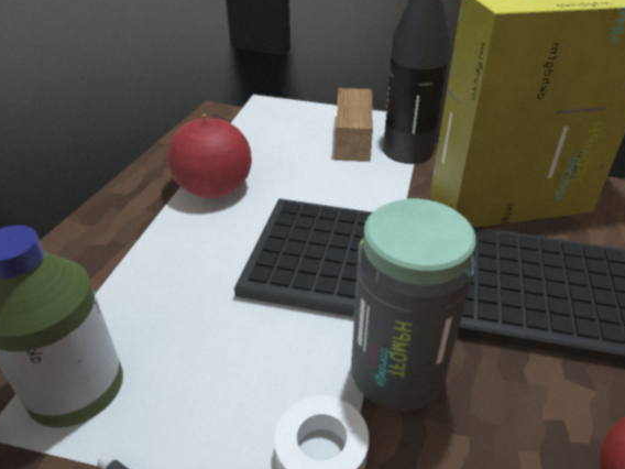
Input: Let me know the depth of the bottle at (45, 329).
Output: 12.5 inches, roughly.
Input: Need the farther of the box at (541, 97) and the block at (353, 126) from the camera.
Output: Farther: the block
Input: I want the one farther from the camera, the spot at (461, 361) or the spot at (229, 91).
Output: The spot at (229, 91) is the more distant one.
